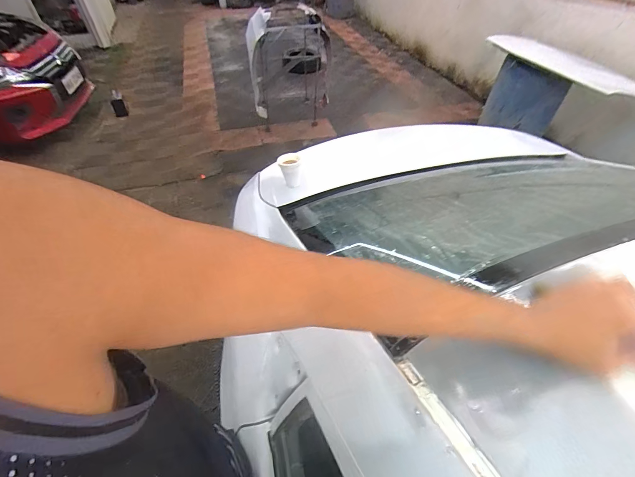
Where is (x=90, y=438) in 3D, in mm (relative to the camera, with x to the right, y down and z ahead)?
(-121, 107, 167)

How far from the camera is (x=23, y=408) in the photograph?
134 mm

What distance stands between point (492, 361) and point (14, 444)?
41.1 centimetres

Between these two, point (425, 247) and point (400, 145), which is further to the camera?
point (400, 145)

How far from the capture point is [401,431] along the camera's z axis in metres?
0.346

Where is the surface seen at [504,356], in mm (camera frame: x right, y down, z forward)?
(218, 137, 366)

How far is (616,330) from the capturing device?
0.322m

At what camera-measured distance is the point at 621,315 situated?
325 millimetres

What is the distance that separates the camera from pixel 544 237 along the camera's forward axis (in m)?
0.570

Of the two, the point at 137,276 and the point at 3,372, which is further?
the point at 137,276

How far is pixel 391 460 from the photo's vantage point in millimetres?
340

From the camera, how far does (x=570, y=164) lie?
1.114 metres

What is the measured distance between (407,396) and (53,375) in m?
0.336

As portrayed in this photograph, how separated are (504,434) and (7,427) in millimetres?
394

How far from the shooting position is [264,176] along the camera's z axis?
1.124 m

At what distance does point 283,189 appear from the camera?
1056mm

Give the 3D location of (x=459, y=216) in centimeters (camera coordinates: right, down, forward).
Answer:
(30.7, -4.7, 67.7)

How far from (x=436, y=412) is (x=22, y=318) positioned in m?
0.380

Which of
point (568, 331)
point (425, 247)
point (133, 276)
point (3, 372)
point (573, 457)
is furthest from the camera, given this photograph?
point (425, 247)

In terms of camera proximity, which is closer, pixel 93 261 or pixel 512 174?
pixel 93 261

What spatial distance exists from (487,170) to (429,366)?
1.028m

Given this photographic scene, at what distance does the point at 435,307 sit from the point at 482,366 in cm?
11.8

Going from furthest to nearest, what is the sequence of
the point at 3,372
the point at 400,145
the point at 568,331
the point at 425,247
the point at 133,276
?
the point at 400,145
the point at 425,247
the point at 568,331
the point at 133,276
the point at 3,372
